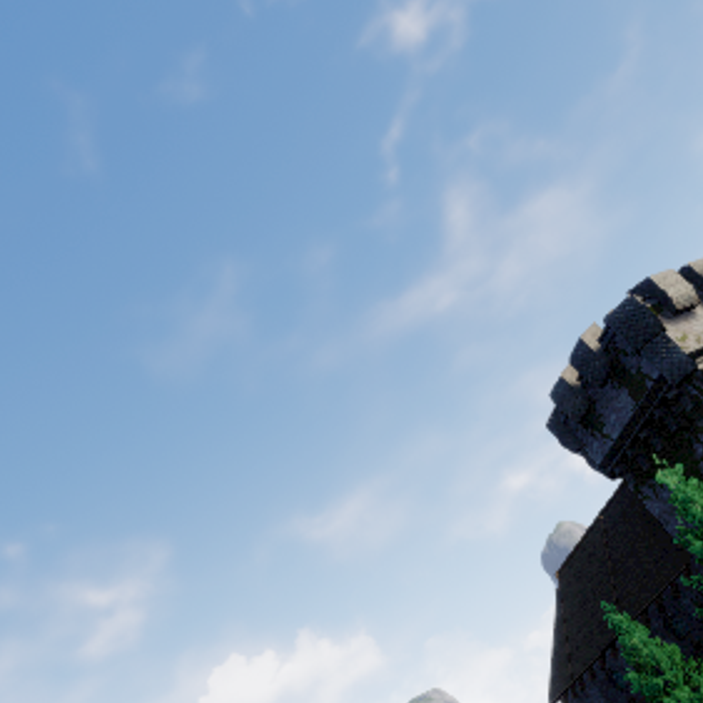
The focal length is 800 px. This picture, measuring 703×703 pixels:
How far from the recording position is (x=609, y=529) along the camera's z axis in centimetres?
3842

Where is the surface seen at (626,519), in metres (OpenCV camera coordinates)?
(12.87, 8.19, 36.77)

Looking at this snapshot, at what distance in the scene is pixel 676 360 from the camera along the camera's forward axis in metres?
29.6

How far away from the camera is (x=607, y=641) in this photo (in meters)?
36.3

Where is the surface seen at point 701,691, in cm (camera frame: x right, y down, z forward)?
(1110, 1091, 2398)

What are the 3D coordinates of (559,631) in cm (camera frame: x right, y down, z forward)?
(1144, 1568, 4202)

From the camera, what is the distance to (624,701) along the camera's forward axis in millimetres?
36745

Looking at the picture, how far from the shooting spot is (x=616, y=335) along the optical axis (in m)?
31.5

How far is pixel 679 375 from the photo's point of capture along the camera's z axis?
29.5 meters

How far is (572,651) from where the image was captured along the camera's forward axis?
131ft

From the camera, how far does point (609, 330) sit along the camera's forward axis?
31.8 meters

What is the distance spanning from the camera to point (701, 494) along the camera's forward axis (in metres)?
23.9
